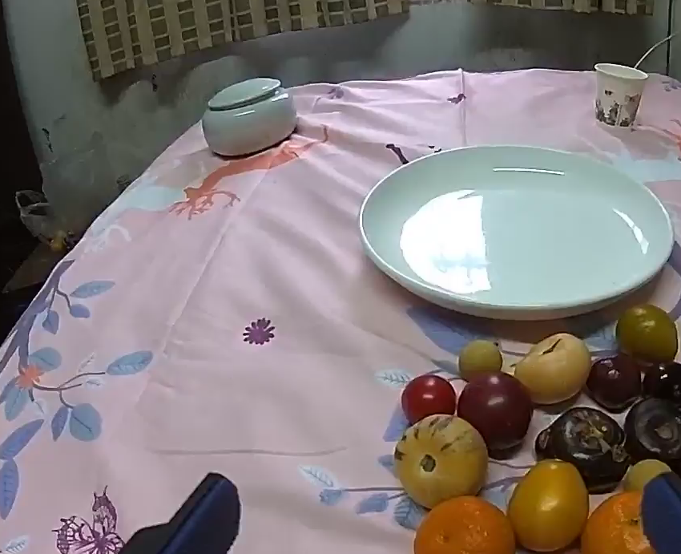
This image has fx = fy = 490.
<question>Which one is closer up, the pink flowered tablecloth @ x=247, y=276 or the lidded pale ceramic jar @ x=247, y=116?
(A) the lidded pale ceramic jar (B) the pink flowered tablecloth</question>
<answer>(B) the pink flowered tablecloth</answer>
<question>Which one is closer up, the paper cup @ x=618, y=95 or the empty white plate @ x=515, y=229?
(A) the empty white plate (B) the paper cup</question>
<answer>(A) the empty white plate</answer>
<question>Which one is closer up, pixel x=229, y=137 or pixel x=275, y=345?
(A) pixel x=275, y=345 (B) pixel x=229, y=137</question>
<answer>(A) pixel x=275, y=345</answer>
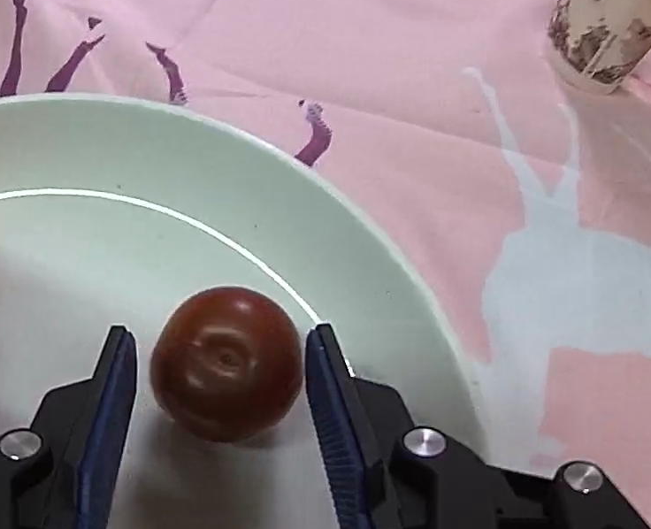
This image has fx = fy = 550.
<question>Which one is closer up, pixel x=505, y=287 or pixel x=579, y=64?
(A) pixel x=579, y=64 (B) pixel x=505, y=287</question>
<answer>(B) pixel x=505, y=287</answer>
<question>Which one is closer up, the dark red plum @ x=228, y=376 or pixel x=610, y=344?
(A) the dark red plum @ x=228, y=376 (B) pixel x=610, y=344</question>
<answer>(A) the dark red plum @ x=228, y=376</answer>
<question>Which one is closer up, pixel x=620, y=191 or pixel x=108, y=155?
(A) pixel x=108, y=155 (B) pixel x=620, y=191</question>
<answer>(A) pixel x=108, y=155</answer>
